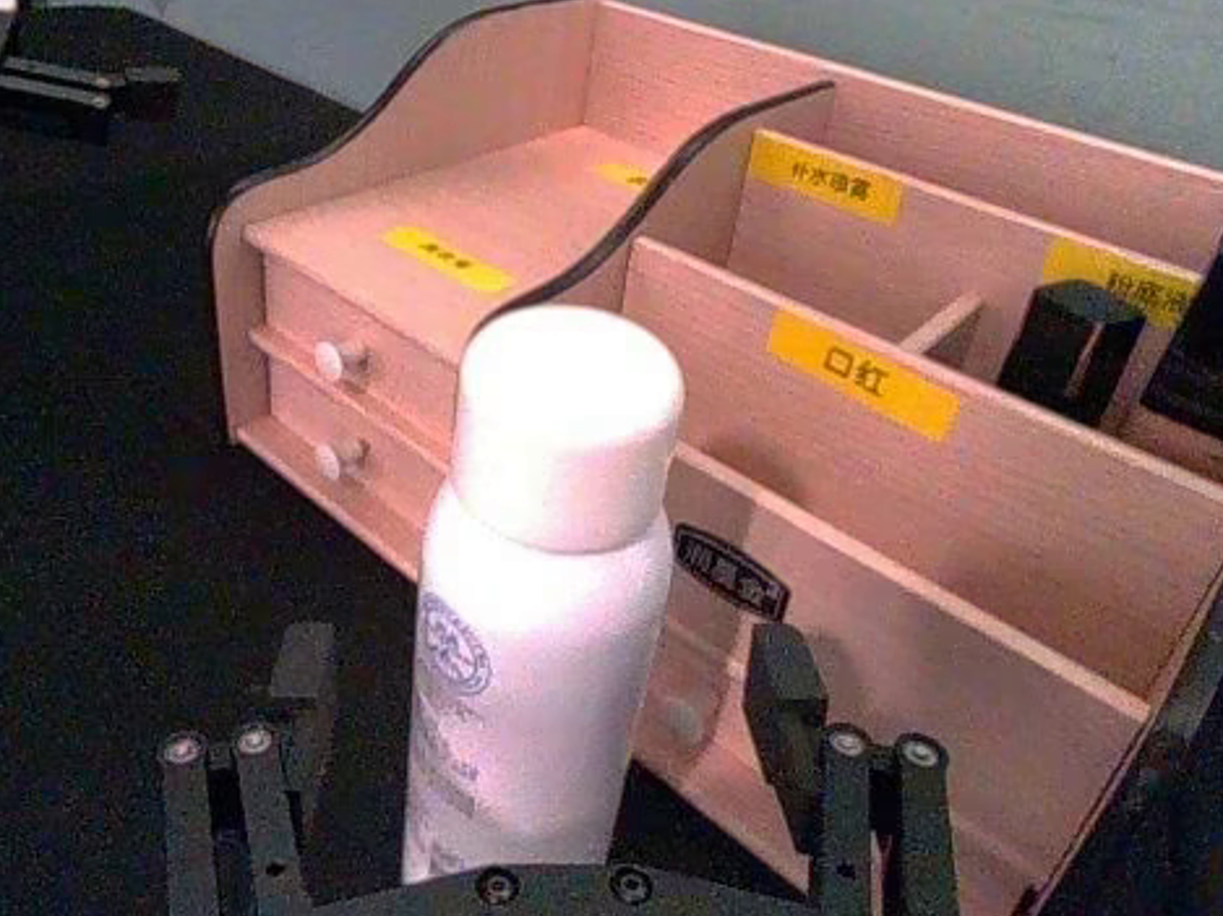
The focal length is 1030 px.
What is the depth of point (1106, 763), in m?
0.183
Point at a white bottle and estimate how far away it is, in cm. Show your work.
Position in the image: (548, 559)
Edges: (420, 588), (664, 606)
Apparent size = √((664 - 420)² + (606 - 588)²) = 245 px
Physical size ≈ 4.1 cm
Distance = focal length · physical size / apparent size = 1030 · 4.1 / 245 = 17.2 cm
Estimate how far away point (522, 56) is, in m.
0.394
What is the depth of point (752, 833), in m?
0.244
